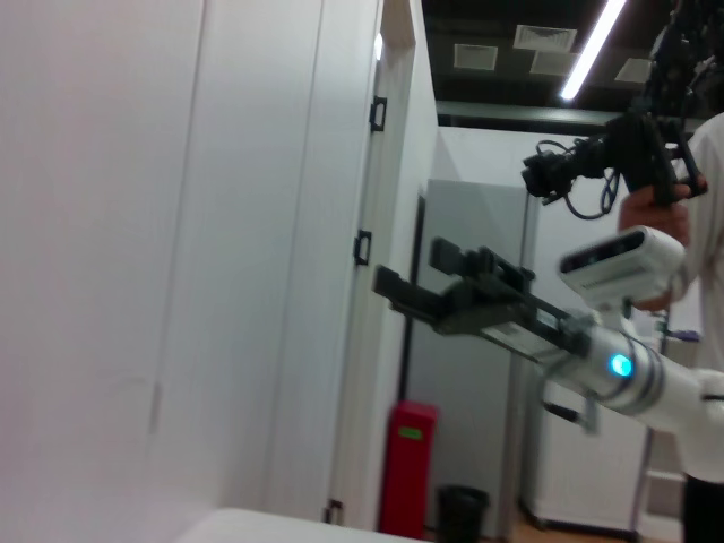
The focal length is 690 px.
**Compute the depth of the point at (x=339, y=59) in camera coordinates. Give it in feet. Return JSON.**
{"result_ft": 3.2}

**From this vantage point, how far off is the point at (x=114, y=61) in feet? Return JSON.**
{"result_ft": 1.4}

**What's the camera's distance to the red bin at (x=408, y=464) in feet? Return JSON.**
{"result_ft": 6.1}

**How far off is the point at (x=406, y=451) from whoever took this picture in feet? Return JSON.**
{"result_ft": 6.1}

